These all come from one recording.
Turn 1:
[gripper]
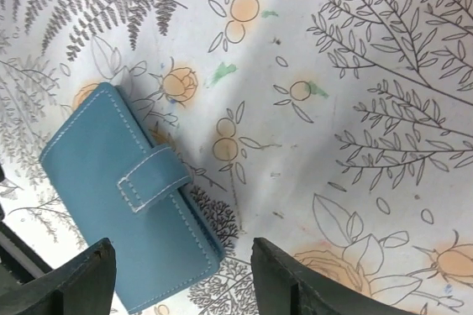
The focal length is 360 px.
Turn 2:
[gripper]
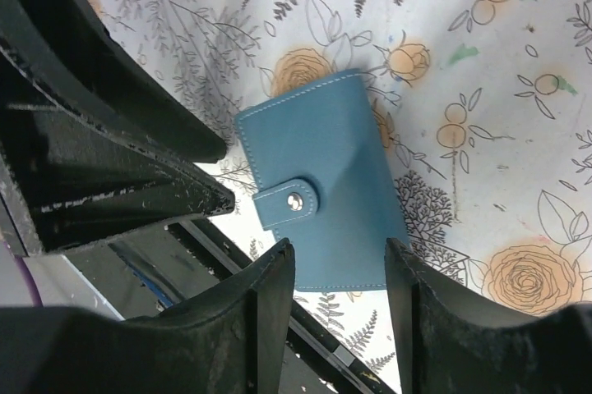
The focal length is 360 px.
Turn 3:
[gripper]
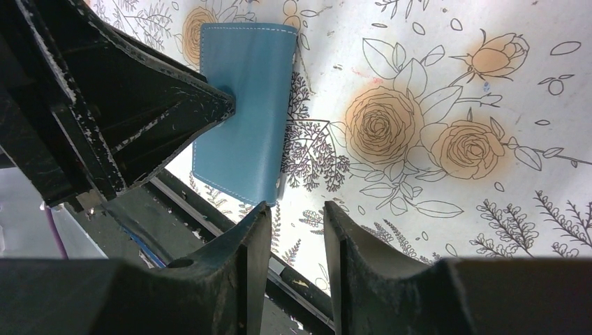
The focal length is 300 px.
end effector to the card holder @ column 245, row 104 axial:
65 millimetres
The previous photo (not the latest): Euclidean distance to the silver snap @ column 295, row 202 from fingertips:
42 millimetres
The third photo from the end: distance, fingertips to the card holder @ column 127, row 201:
48 millimetres
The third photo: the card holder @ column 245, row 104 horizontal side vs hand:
left
